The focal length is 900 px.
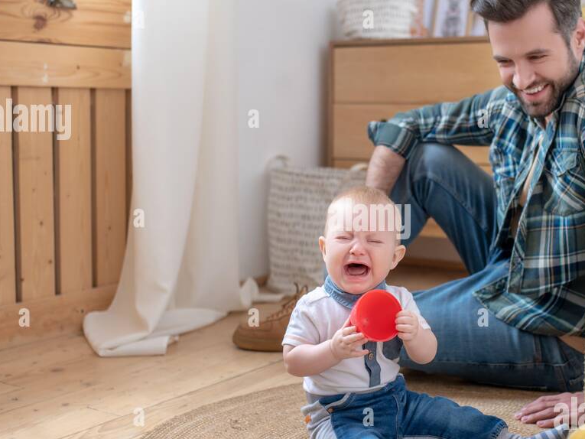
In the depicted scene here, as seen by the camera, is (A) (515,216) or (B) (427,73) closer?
(A) (515,216)

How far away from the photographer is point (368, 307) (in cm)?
130

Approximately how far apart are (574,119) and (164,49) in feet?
3.64

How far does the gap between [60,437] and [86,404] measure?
0.60ft

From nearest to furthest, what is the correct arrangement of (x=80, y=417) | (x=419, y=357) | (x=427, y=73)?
1. (x=419, y=357)
2. (x=80, y=417)
3. (x=427, y=73)

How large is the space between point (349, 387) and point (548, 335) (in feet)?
1.84

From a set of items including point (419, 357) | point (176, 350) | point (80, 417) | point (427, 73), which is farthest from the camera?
point (427, 73)

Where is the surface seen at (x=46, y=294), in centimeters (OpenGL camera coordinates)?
(-63, -19, -236)

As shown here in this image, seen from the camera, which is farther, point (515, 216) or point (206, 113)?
point (206, 113)

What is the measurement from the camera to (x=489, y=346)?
1840mm

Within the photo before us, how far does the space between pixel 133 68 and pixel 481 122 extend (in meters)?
0.90

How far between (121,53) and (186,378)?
0.94m

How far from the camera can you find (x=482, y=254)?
2.08 meters

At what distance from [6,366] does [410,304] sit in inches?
42.2

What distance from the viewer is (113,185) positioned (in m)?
2.50

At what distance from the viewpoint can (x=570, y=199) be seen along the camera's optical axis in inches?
67.7

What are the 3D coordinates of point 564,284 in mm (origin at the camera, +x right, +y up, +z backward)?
(546, -129, -1771)

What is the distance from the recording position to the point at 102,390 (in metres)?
1.93

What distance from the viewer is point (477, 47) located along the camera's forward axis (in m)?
2.84

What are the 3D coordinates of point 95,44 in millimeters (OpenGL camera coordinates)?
(-503, 448, -2393)

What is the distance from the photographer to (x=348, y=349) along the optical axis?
4.35 feet

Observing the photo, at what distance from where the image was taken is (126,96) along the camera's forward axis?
8.25 feet

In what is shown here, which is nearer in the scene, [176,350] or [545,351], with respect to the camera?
[545,351]
